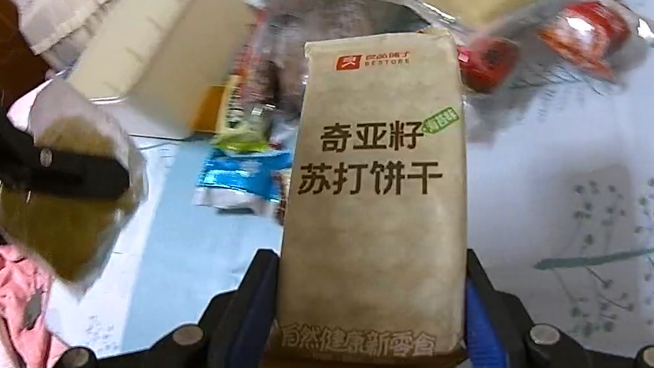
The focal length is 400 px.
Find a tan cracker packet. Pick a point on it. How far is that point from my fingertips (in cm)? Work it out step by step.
Where the fingertips would meet: at (368, 262), depth ≈ 12.9 cm
Tan cracker packet: at (373, 194), depth ≈ 10.3 cm
Ahead = object depth - fingertip depth = 10.3 - 12.9 = -2.6 cm
Right of the fingertips ≈ 0.1 cm
Down from the fingertips ≈ -2.6 cm
Distance = √(ahead² + right² + down²) = √((-2.6)² + 0.1² + (-2.6)²) = 3.7 cm
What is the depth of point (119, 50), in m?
0.476
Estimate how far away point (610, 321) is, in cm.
15.7
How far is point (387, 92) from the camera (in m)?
0.118
